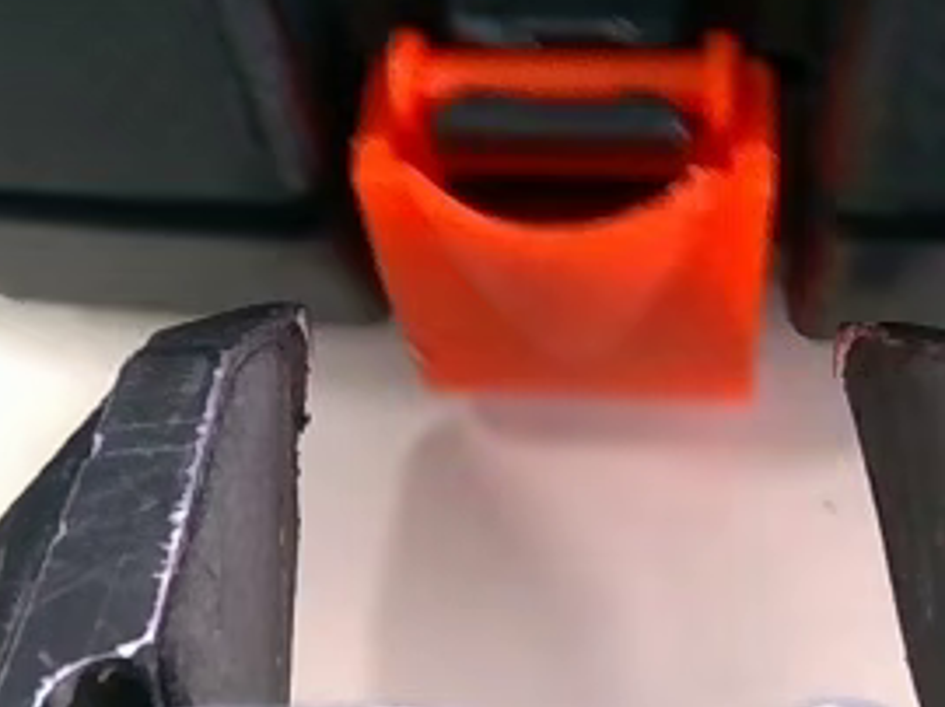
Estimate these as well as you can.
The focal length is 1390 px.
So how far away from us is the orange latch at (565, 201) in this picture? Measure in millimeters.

91 millimeters.

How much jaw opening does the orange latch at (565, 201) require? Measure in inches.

1.0 inches.

